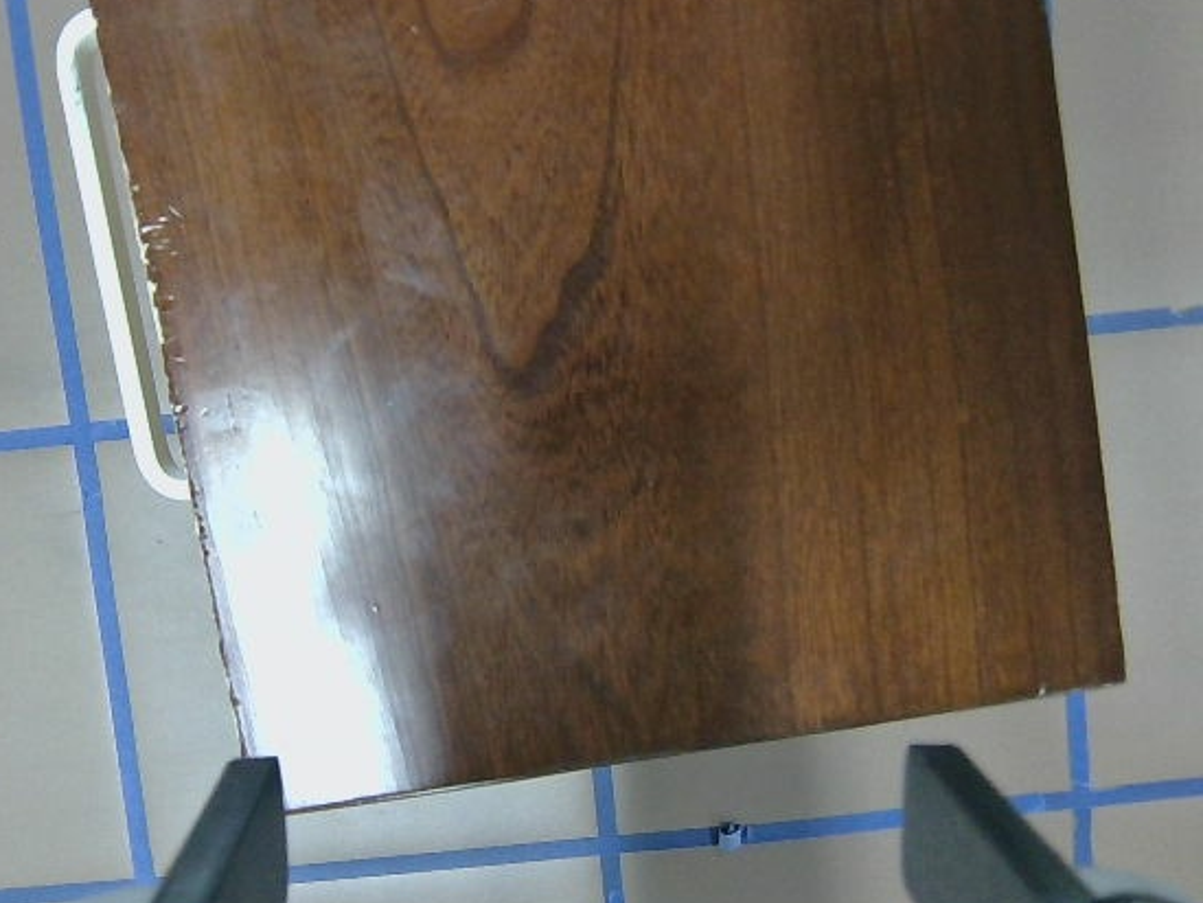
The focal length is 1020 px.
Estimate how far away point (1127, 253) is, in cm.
49.9
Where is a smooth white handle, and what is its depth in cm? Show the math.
Pixel: (79, 60)
Edges: (70, 21), (164, 494)
Size in pixels = sqrt((164 - 70)**2 + (494 - 21)**2) = 482 px
Actual size ~ 17.8 cm
Distance from the camera = focal length * actual size / size in pixels = 1020 * 17.8 / 482 = 37.7 cm
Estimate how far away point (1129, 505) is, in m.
0.51
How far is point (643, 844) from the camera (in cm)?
52.4
